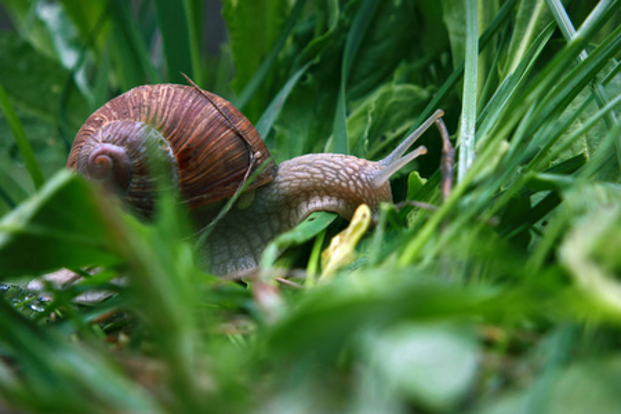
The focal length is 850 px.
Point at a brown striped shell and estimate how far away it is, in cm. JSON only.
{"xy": [173, 142], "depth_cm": 16.9}
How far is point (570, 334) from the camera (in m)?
0.10
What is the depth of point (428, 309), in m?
0.10
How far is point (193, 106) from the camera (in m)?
0.17
